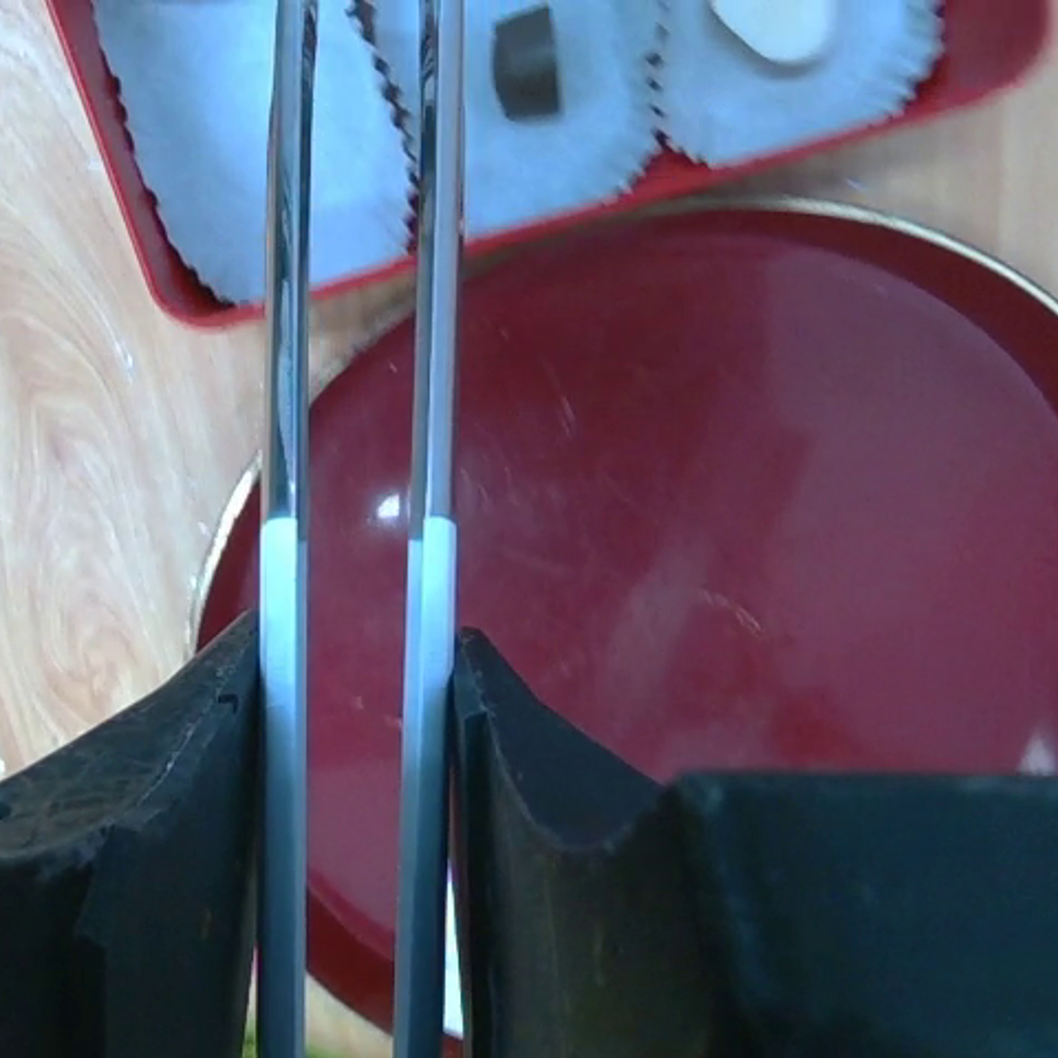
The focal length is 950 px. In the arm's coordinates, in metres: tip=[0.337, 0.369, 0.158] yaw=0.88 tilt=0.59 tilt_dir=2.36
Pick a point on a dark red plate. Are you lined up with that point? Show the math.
Dark red plate: at (825, 549)
Going straight down, the gripper lands at: (357, 454)
Gap right in the image ≈ 0.144 m
Gap up in the image ≈ -0.033 m
Image right, in the arm's axes = (cos(yaw), sin(yaw)) = (cos(0.88), sin(0.88)) = (0.637, 0.771)
Image up, in the arm's axes = (-sin(yaw), cos(yaw)) = (-0.771, 0.637)
Move = gap right × image right + gap up × image up = 0.144 × (0.637, 0.771) + (-0.033) × (-0.771, 0.637) = (0.117, 0.090) m
Target = tip + move = (0.337, 0.369) + (0.117, 0.090) = (0.454, 0.459) m
Distance to move = √(0.117² + 0.090²) = 0.148 m
Lined up (within 0.02 m)? 0.148 ≥ 0.02, so no
